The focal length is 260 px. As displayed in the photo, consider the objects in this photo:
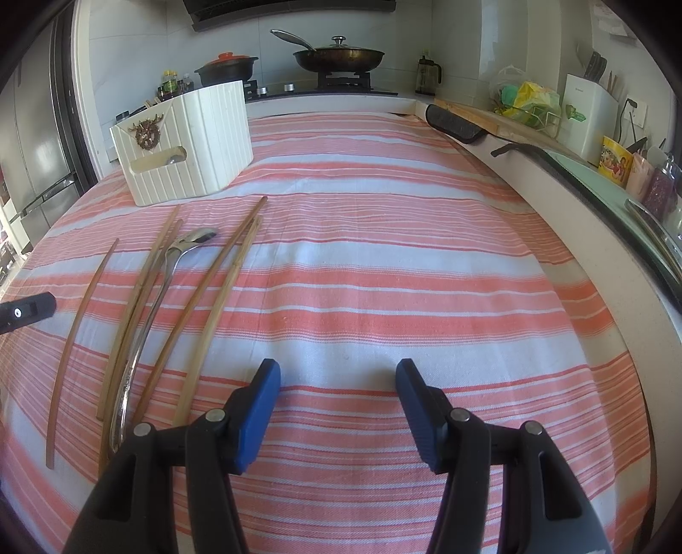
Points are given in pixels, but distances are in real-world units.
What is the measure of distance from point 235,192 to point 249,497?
265 millimetres

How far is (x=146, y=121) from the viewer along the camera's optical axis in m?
0.175

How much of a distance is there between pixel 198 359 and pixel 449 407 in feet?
0.398

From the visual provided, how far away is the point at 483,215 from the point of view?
213mm

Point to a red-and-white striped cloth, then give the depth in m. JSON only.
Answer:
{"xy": [384, 273], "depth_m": 0.162}

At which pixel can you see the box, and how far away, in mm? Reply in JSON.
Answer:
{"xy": [188, 144], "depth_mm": 205}

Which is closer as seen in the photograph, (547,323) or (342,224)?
(547,323)

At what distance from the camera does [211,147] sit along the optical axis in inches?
8.68

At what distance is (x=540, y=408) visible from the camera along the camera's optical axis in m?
0.095

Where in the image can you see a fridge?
(30, 141)

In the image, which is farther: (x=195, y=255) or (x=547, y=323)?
(x=195, y=255)

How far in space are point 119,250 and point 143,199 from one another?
0.099 metres

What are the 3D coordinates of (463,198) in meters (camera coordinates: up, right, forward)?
(0.099, 0.131, 0.235)

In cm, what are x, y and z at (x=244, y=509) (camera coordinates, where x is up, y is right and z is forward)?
(-8.6, -3.7, 7.4)

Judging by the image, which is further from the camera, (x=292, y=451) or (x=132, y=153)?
(x=132, y=153)

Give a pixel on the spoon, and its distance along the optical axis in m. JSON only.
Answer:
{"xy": [159, 293], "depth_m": 0.156}

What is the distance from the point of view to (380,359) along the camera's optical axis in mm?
124

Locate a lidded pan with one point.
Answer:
(336, 55)

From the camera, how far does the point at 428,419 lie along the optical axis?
0.072 m

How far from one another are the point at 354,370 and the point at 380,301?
0.045 metres

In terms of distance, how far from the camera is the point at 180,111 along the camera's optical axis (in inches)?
6.94

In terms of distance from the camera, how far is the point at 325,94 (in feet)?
1.813
